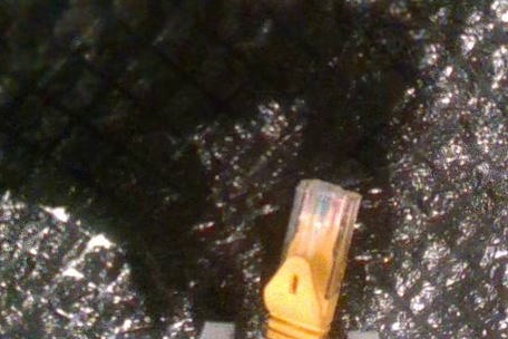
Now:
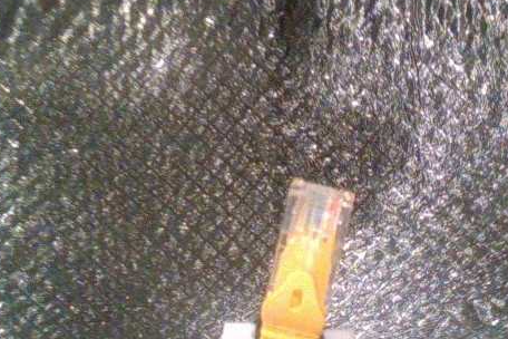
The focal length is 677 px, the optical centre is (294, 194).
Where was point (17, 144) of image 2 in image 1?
out of view
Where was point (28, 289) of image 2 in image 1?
out of view
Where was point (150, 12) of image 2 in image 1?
out of view
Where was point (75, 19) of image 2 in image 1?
out of view
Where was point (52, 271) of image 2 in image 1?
out of view
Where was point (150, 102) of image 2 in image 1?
out of view
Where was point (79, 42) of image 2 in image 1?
out of view
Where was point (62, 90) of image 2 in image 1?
out of view
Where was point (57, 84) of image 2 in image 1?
out of view
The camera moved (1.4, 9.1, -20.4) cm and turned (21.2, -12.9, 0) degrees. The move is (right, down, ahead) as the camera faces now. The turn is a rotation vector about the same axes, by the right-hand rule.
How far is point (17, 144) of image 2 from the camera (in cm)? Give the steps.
In image 1: out of view, so can't triangulate
Depth ~ 33.6 cm
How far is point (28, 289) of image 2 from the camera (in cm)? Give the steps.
In image 1: out of view, so can't triangulate
Depth ~ 34.7 cm
